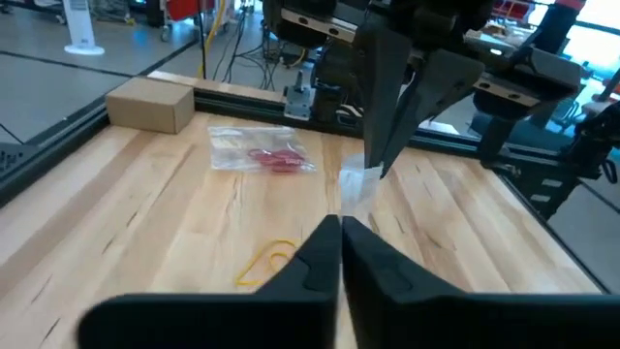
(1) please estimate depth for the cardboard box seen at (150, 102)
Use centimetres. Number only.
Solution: 49.8
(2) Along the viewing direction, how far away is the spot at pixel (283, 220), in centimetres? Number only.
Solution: 40.2
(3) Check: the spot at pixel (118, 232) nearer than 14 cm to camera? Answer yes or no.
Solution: No
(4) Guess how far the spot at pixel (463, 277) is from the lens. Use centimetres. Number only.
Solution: 37.9
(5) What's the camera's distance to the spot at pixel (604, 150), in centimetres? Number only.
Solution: 66.7
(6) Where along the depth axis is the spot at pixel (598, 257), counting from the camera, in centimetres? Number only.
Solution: 174.4
